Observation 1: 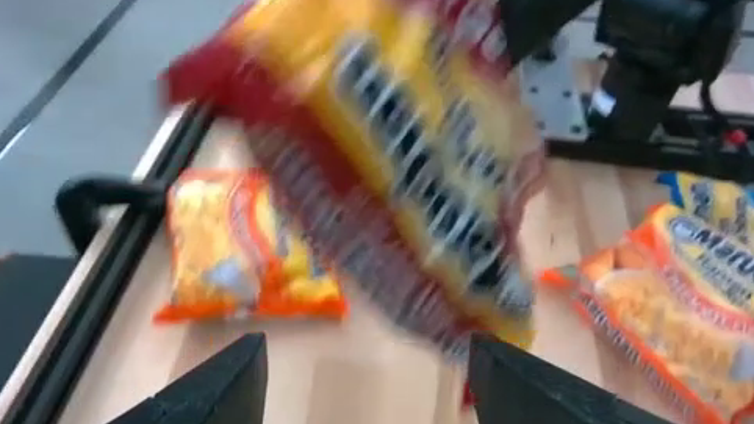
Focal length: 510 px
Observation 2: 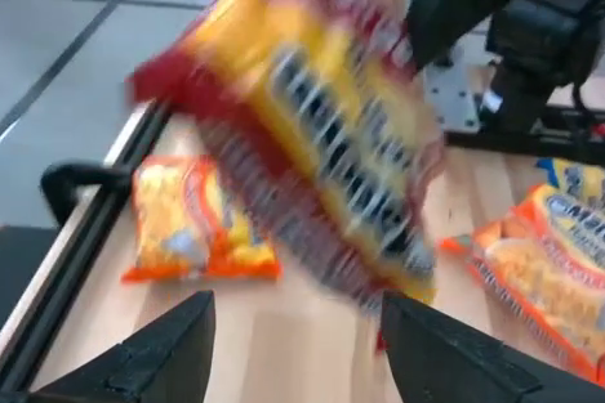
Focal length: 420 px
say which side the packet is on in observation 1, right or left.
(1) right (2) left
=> 1
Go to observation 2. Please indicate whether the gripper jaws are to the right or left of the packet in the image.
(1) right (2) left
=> 2
